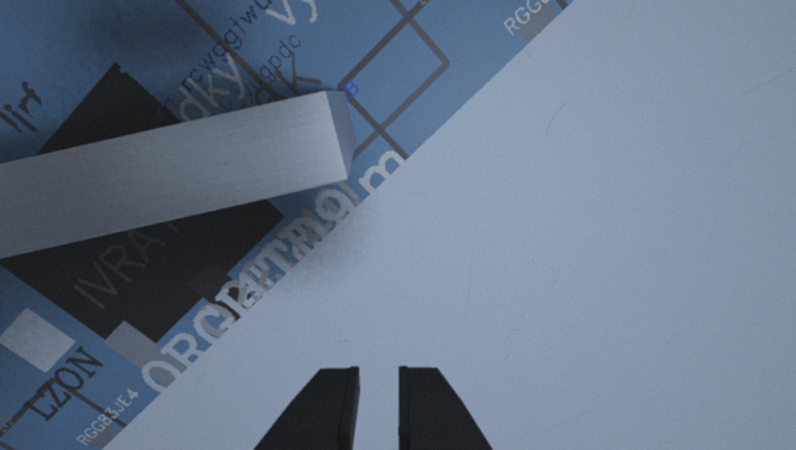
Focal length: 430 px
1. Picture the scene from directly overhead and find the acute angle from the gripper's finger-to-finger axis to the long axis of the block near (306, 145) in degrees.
11 deg.
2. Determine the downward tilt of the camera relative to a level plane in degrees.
72 deg.
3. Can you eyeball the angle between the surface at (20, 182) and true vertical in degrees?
90 deg.
